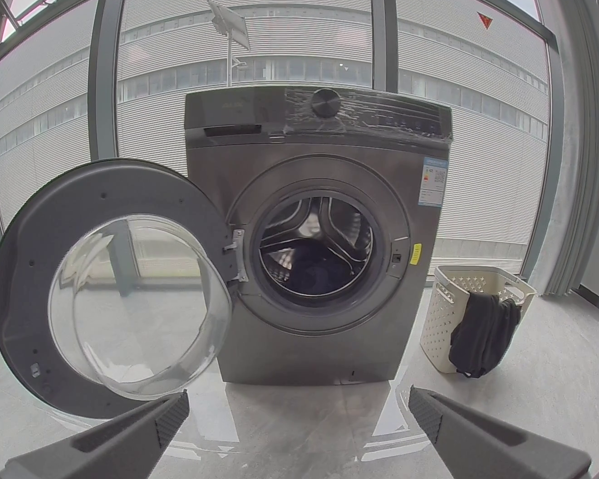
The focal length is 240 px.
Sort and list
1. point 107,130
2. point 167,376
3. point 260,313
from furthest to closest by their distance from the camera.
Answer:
point 107,130 → point 260,313 → point 167,376

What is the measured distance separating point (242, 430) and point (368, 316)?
1.595ft

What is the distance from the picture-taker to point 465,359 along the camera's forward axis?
584 millimetres

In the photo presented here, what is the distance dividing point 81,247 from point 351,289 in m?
0.599

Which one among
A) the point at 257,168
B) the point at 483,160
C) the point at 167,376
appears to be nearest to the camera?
the point at 167,376

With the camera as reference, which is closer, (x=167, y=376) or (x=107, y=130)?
(x=167, y=376)

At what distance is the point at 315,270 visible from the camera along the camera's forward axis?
27.45 inches

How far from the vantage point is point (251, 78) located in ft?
3.490

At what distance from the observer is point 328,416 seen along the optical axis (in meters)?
0.574

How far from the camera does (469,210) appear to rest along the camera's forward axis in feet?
4.465

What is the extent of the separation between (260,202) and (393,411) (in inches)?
28.31

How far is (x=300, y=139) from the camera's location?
46.6 cm

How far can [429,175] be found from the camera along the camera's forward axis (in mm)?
494

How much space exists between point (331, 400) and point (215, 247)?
0.586 meters

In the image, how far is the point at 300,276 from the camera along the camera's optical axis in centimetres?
69.0

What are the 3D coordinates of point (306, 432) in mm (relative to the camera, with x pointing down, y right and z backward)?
(533, 21, -521)

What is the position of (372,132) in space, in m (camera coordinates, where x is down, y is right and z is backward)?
(-0.223, 0.147, -0.459)

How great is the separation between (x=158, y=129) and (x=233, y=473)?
4.949 ft

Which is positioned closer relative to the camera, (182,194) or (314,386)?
(182,194)

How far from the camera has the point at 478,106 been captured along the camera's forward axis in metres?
1.155

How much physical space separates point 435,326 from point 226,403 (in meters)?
0.786

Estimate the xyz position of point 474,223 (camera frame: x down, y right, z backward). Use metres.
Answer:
(-0.142, 1.182, -1.391)
